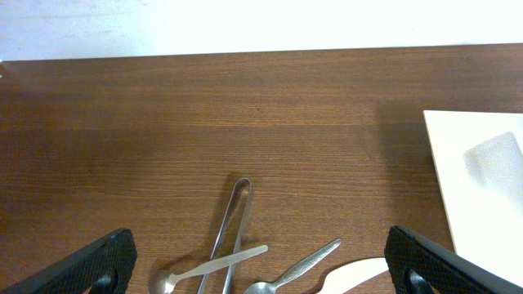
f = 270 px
Horizontal alignment with the thin metal utensil at pixel <243, 180> requires moving which way, left or right? Reply in plain English. -> With respect to the fingers, the thin metal utensil at pixel <243, 180> is located on the left.
What's the distance from my viewpoint to the thin metal utensil at pixel <243, 180>? Roughly is fine. Reply in plain English. -> The thin metal utensil at pixel <243, 180> has a depth from the camera of 341 mm.
